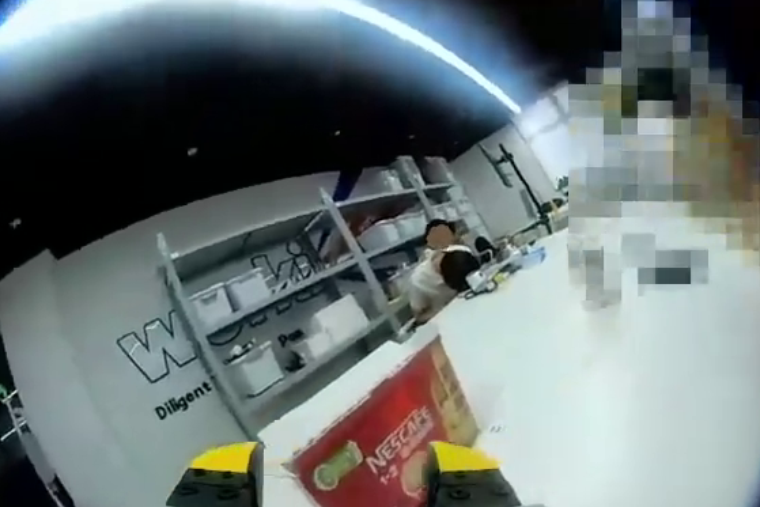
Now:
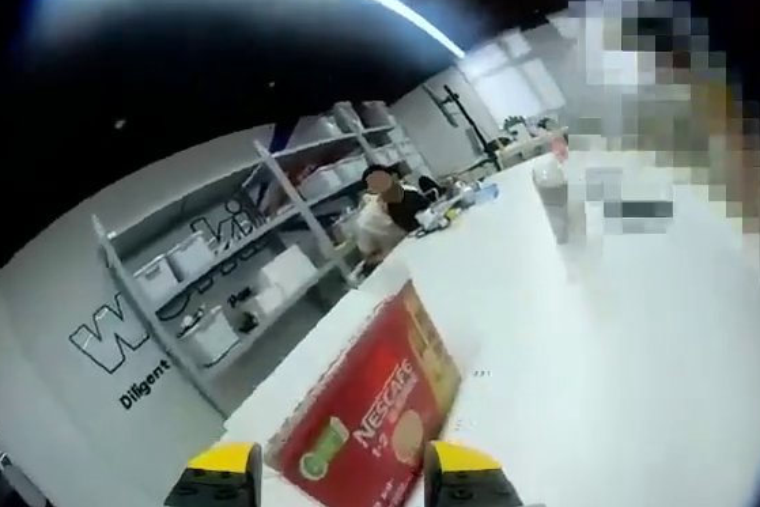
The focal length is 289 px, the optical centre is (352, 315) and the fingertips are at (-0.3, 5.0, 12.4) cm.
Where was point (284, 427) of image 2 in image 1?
[308, 444]
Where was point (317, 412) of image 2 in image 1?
[337, 434]
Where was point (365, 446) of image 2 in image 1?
[375, 472]
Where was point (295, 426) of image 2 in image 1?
[316, 441]
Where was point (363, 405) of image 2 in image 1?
[379, 437]
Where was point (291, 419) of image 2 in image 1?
[314, 438]
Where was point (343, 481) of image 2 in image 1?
[350, 499]
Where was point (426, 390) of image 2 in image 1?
[441, 435]
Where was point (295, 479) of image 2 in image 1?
[308, 485]
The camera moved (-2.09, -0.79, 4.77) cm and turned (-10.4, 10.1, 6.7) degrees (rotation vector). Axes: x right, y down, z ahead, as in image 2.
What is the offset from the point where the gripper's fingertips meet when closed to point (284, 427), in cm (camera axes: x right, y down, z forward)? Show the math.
Same point in image 1: (308, 444)
Lens distortion: too large to triangulate
Estimated depth ≈ 20.0 cm
Right of the camera ≈ -5.1 cm
Down from the camera ≈ 8.4 cm
Offset = (right, down, depth) − fingertips = (-5.1, 8.4, 20.0) − (-0.3, 5.0, 12.4) = (-4.8, 3.4, 7.6) cm
Is that point where the fingertips would close? no
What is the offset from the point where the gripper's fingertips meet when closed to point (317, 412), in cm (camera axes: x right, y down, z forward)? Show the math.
Same point in image 1: (337, 434)
Lens distortion: too large to triangulate
Estimated depth ≈ 20.9 cm
Right of the camera ≈ -2.7 cm
Down from the camera ≈ 7.4 cm
Offset = (right, down, depth) − fingertips = (-2.7, 7.4, 20.9) − (-0.3, 5.0, 12.4) = (-2.4, 2.4, 8.5) cm
Is that point where the fingertips would close? no
